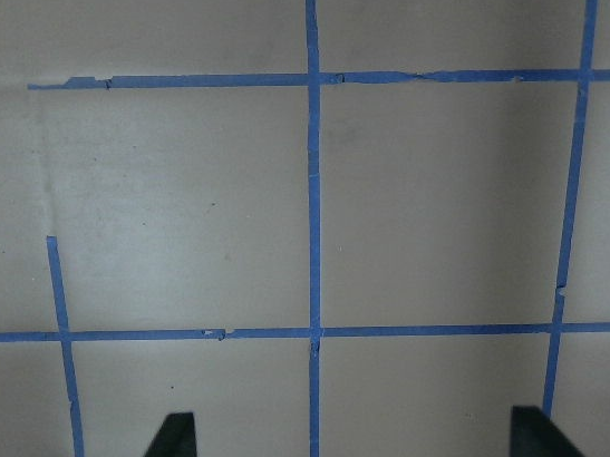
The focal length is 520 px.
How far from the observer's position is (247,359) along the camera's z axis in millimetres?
521

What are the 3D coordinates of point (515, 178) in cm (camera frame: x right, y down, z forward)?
(19.5, -4.6, 47.7)

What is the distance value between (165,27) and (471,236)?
0.333 metres

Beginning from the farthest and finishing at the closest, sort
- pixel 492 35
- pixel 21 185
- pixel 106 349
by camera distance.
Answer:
pixel 106 349 > pixel 21 185 > pixel 492 35

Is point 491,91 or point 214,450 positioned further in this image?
point 214,450

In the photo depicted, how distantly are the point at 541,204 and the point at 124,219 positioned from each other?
39.0 cm

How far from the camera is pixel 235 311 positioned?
1.669 feet

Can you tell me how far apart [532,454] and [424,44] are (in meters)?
0.390

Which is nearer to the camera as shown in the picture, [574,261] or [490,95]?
[490,95]

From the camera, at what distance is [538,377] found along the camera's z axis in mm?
525

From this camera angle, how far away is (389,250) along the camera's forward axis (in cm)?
49.4

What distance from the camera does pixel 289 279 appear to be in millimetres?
501

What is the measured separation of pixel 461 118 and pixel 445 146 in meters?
0.028

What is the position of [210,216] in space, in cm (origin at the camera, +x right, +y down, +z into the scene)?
(-8.9, -1.1, 48.6)

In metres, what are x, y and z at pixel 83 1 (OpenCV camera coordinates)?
(-0.188, -0.192, 0.442)

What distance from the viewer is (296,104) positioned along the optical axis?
462 millimetres

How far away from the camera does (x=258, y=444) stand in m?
0.544

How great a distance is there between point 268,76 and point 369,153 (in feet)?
0.370

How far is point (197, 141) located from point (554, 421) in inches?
18.14

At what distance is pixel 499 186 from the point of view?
479 millimetres

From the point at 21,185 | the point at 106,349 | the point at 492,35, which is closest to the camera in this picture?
the point at 492,35

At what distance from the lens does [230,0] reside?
44.2 centimetres

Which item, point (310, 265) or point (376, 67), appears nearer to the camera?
point (376, 67)
